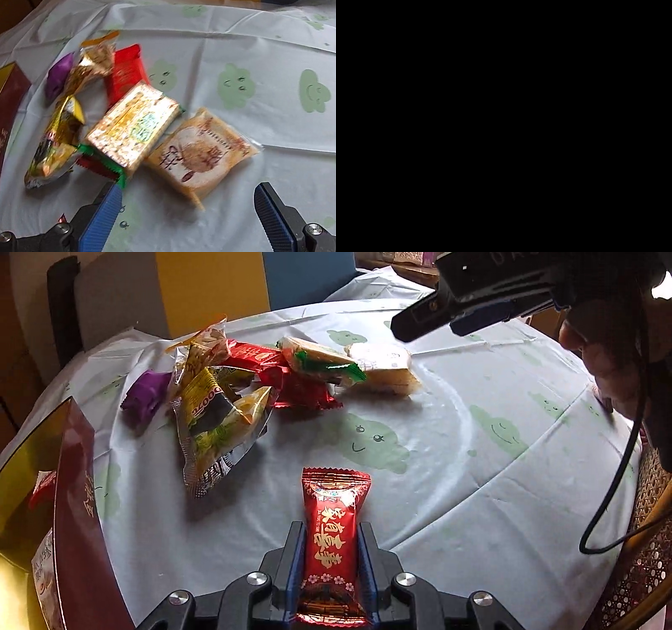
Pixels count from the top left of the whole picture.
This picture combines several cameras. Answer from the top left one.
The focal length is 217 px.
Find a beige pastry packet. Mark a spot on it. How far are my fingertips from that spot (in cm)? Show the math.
Where the fingertips would meet: at (189, 185), depth ≈ 12.9 cm
Beige pastry packet: at (201, 153), depth ≈ 17.7 cm
Forward = object depth − fingertip depth = 17.7 − 12.9 = 4.8 cm
Right of the fingertips ≈ 1.1 cm
Down from the fingertips ≈ -1.4 cm
Straight-line distance = √(forward² + right² + down²) = √(4.8² + 1.1² + (-1.4)²) = 5.1 cm
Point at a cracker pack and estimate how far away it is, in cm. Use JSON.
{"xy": [134, 128], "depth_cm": 18.1}
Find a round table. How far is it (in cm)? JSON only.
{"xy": [312, 162], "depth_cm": 18.3}
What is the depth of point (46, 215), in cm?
17.5
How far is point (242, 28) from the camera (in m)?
0.294
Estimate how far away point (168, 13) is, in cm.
33.4
